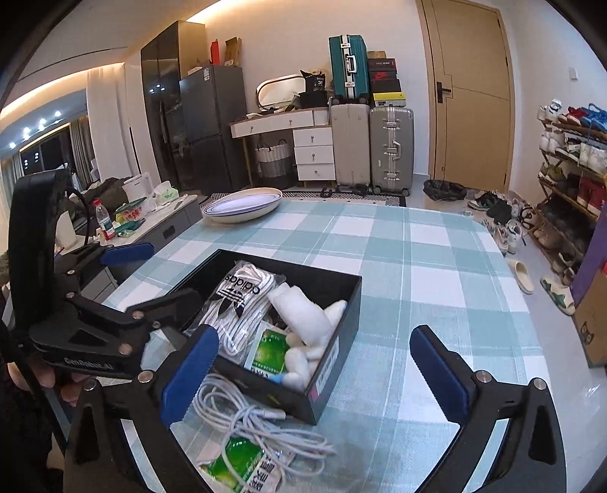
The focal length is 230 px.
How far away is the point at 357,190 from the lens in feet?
6.185

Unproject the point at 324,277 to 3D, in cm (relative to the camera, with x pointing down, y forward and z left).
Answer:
(1.4, 22.0, -0.9)

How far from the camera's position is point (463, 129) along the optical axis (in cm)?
162.2

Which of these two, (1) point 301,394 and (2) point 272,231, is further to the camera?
(2) point 272,231

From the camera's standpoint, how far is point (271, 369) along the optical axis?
191 millimetres

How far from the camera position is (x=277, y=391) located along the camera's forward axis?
0.136 meters

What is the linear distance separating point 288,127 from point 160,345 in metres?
1.968

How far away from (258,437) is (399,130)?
6.155 feet

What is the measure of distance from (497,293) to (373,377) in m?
0.222

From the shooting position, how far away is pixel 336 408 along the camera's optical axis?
17.4cm

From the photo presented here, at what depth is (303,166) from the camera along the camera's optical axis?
1935 mm

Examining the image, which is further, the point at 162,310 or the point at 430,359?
the point at 162,310

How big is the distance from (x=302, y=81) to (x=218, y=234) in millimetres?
2157

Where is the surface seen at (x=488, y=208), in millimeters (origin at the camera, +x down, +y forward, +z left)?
(-423, 1422, -1360)

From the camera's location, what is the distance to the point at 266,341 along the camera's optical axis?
0.688ft

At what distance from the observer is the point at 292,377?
14.4cm

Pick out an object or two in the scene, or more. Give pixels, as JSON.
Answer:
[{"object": "box", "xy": [331, 381]}]
